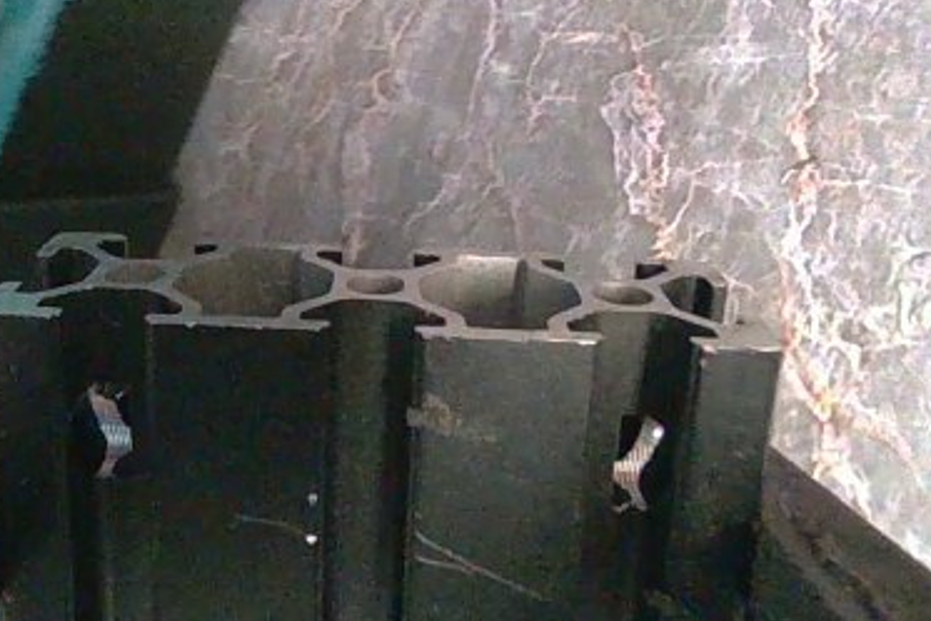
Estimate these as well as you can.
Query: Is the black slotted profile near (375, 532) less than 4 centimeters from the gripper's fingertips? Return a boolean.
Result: True
